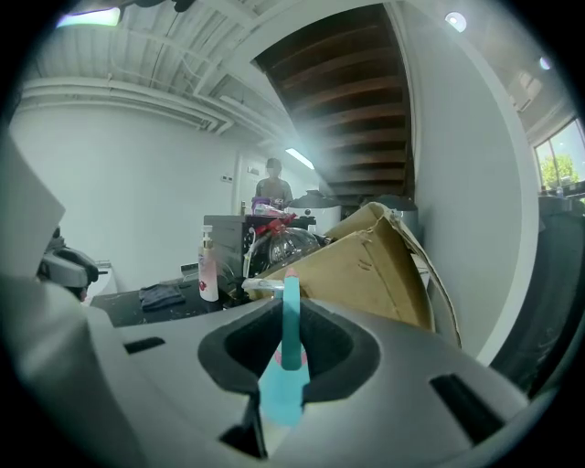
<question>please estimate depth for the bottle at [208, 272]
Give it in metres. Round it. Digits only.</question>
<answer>0.4</answer>
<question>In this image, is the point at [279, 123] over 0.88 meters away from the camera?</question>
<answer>yes</answer>
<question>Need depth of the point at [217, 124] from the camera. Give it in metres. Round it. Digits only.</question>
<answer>1.6</answer>
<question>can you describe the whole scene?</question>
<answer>a gripper with dark jaws is holding something teal in front of a messy area with an open cardboard box, a pump bottle and a dark cloth. behind that, a person stands near a white wall, under a white ceiling with exposed pipes and a section of dark wooden beams. a window on the right shows some greenery outside.</answer>
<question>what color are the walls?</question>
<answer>white</answer>
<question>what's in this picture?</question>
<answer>a fisheye view from a gripper holding a teal object in a cluttered white room, with a cardboard box, a pump bottle and a person in the background.</answer>
